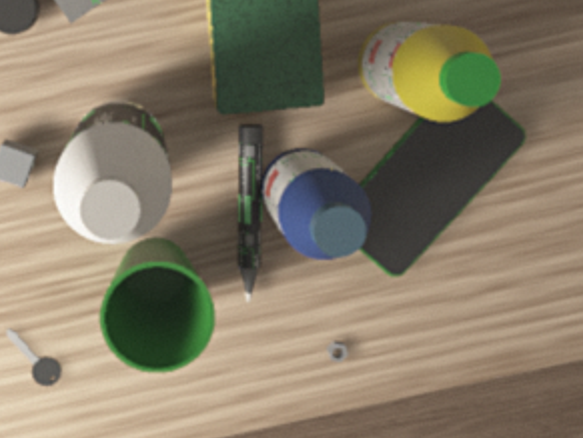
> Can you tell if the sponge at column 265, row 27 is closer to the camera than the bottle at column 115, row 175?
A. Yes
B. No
B
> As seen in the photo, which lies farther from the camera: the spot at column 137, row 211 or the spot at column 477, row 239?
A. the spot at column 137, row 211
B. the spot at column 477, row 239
B
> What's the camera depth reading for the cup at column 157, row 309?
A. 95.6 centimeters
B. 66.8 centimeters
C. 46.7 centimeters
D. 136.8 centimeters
B
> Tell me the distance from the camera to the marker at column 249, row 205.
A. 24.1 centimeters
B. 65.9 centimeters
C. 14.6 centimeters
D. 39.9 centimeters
B
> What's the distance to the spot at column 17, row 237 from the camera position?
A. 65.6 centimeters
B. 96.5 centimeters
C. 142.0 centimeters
A
